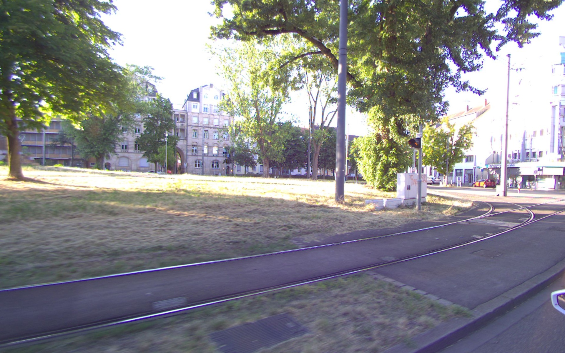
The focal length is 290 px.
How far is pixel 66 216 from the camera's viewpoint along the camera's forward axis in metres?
6.67

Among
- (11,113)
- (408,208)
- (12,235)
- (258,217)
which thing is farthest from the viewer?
(11,113)

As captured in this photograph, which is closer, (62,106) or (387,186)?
(62,106)

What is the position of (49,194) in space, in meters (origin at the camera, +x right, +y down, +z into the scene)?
(-7.79, 0.50, 9.58)

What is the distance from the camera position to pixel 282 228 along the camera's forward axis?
22.7ft

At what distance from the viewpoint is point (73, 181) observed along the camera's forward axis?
44.7 ft

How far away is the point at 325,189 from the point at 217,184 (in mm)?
5023

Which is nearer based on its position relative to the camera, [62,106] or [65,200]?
[65,200]

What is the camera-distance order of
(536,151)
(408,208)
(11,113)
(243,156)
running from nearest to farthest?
(408,208), (11,113), (536,151), (243,156)

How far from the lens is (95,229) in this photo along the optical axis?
5.65m

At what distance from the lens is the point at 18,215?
637cm

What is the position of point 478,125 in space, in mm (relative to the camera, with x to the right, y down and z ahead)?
(39119, -10299, 58598)

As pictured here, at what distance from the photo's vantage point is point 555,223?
9305mm

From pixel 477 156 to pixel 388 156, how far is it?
4901 centimetres

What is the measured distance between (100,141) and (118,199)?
47.5 meters

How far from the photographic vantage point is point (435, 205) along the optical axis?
12.6 metres

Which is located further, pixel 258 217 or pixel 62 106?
pixel 62 106

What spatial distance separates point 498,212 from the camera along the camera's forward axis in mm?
11773

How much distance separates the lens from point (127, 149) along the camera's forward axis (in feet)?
245

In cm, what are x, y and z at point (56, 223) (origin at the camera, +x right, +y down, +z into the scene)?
(-473, 88, 601)

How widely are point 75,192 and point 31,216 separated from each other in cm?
427

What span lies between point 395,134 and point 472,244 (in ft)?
28.3

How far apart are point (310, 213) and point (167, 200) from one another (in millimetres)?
4192
